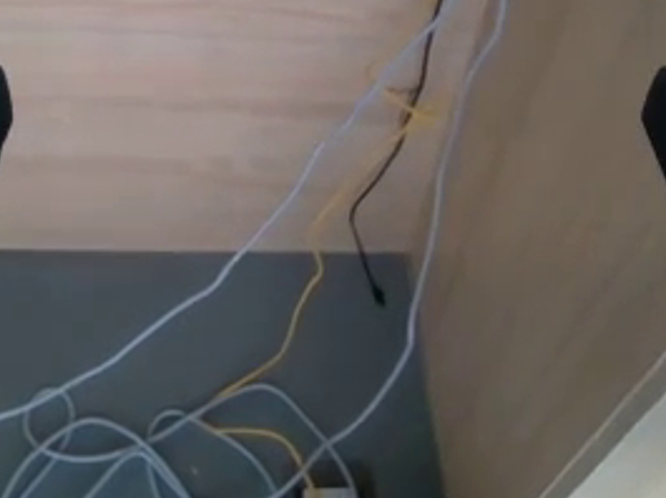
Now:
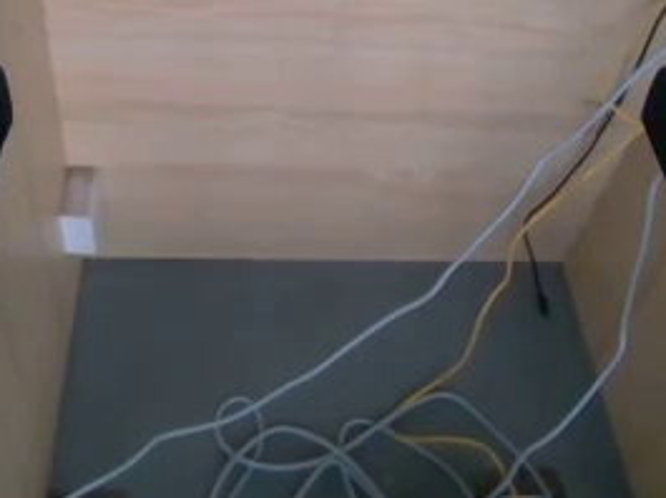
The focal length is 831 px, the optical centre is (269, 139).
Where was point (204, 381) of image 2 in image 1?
[19, 368]
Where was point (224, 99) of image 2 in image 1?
[18, 86]
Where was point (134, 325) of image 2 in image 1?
out of view
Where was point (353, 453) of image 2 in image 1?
[157, 445]
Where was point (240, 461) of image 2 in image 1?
[43, 452]
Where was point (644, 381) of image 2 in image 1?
[451, 375]
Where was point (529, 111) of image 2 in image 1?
[331, 100]
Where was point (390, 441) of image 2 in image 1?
[200, 432]
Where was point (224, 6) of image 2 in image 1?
out of view
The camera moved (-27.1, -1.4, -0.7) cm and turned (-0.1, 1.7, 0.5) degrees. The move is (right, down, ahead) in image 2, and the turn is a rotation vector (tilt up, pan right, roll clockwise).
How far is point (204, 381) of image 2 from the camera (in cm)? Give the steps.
In image 1: (19, 368)
Lens distortion: small
Without the rotation = (19, 368) rotated by (0.1, -1.7, -0.5) degrees = (-6, 371)
Parallax in x = -6 - 204 = -210 px
Pixels from centre = -6 - 269 = -275 px
Depth = (focal length * move right - pixels from centre * move ahead) / parallax = (831 * (-27.1) - (-275) * (-0.7)) / (-210) = (-22520.1 - 192.5) / (-210) = -22712.6 / (-210) = 108.2 cm
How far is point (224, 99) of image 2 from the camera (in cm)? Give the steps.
In image 1: (18, 86)
Lens distortion: small
Without the rotation = (18, 86) rotated by (0.1, -1.7, -0.5) degrees = (-10, 86)
Parallax in x = -10 - 224 = -234 px
Pixels from centre = -10 - 269 = -279 px
Depth = (focal length * move right - pixels from centre * move ahead) / parallax = (831 * (-27.1) - (-279) * (-0.7)) / (-234) = (-22520.1 - 195.3) / (-234) = -22715.4 / (-234) = 97.1 cm
